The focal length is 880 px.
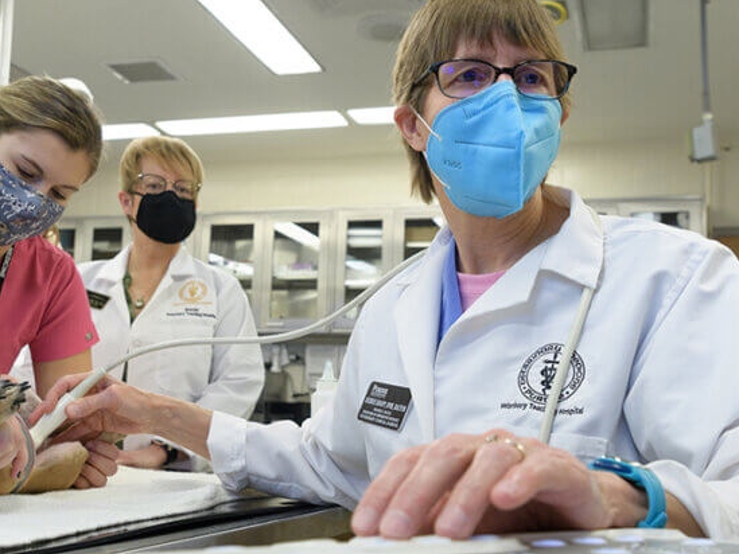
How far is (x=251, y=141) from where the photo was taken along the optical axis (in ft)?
20.5

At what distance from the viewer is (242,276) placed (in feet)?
20.8

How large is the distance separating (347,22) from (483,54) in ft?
9.80

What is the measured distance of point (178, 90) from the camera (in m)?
5.17

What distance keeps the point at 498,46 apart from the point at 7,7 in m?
2.85

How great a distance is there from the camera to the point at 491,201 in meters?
1.30

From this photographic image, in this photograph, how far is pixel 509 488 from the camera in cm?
56

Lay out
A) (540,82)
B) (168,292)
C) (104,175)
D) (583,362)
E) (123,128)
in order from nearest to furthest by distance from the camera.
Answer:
(583,362), (540,82), (168,292), (123,128), (104,175)

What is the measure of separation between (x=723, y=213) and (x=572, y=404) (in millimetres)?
5438

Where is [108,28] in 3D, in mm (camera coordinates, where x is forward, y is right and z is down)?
(4307, -1312, -1248)

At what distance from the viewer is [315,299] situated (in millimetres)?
6140

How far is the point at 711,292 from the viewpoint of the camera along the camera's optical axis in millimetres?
1089

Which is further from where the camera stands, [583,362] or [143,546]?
[583,362]

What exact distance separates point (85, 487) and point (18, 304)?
508 millimetres

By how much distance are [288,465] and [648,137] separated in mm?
5264

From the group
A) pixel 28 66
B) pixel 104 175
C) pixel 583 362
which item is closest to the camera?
pixel 583 362

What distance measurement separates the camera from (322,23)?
4.20m

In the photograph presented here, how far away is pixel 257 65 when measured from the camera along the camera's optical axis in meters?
4.75

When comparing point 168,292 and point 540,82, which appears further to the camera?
point 168,292

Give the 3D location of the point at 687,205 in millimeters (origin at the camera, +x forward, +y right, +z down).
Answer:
(5622, 1934, -440)

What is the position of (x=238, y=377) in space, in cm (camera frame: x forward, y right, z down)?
(279, -42, 32)

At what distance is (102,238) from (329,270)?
187 centimetres

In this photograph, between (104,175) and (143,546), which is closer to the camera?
(143,546)
